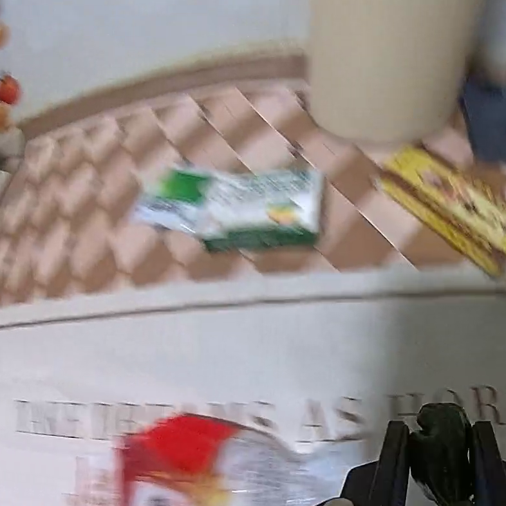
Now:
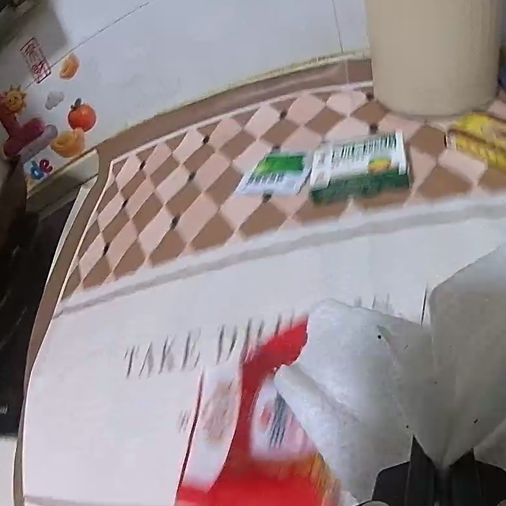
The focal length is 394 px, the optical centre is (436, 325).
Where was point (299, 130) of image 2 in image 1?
[216, 142]
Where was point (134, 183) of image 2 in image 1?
[46, 180]
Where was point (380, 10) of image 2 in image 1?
[322, 8]
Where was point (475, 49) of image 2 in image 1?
[433, 69]
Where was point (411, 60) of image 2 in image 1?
[350, 74]
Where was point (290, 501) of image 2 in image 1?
out of view
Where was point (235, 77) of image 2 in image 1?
[164, 62]
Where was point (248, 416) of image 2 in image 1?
out of view
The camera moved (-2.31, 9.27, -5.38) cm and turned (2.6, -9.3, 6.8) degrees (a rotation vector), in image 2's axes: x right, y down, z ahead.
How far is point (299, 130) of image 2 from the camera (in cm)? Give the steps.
In image 1: (216, 142)
Lens distortion: too large to triangulate
Estimated depth ≈ 43.0 cm
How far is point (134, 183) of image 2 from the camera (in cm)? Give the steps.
In image 1: (46, 180)
Lens distortion: too large to triangulate
Estimated depth ≈ 42.0 cm
